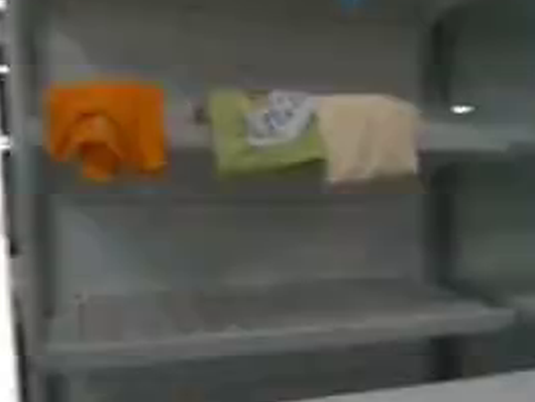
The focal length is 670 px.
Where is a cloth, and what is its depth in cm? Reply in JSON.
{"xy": [105, 132], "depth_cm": 104.7}
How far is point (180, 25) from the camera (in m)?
1.460
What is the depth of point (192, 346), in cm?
114.8
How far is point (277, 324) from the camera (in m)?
1.254
